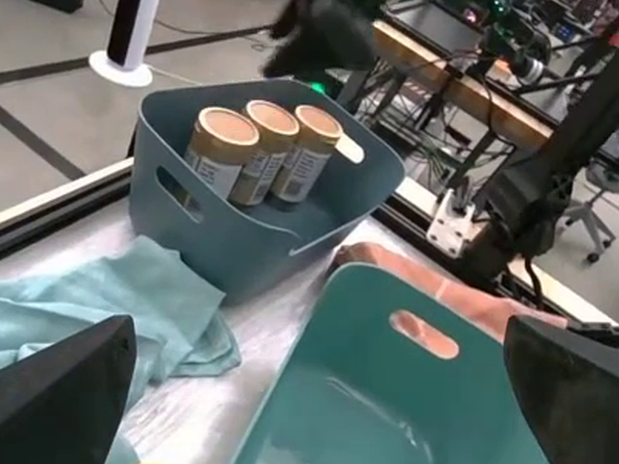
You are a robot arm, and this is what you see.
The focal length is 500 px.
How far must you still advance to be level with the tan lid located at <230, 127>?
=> 37.0 cm
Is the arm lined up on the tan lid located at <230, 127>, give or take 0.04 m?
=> nope
